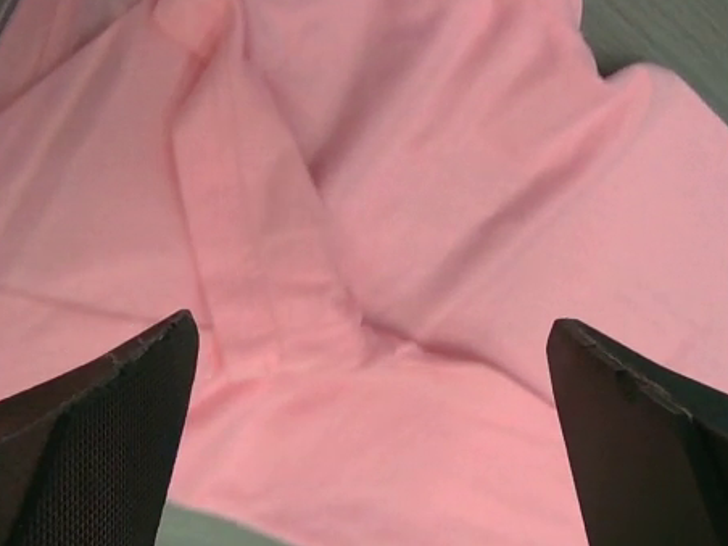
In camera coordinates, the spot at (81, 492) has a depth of 3.6 in.
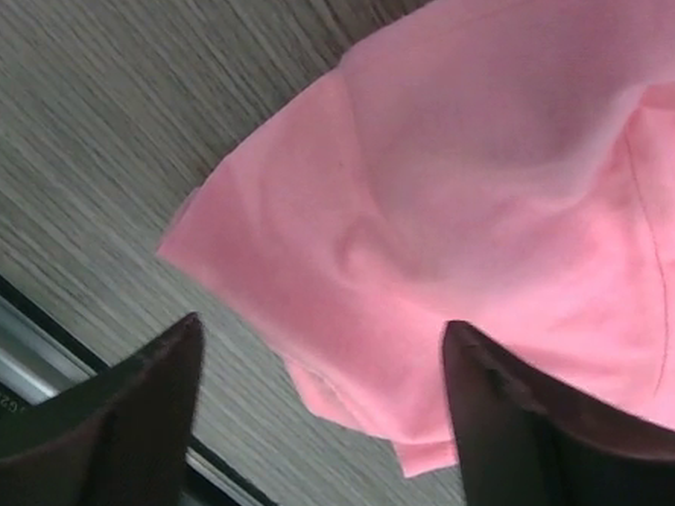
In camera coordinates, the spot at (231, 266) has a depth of 6.7 in.
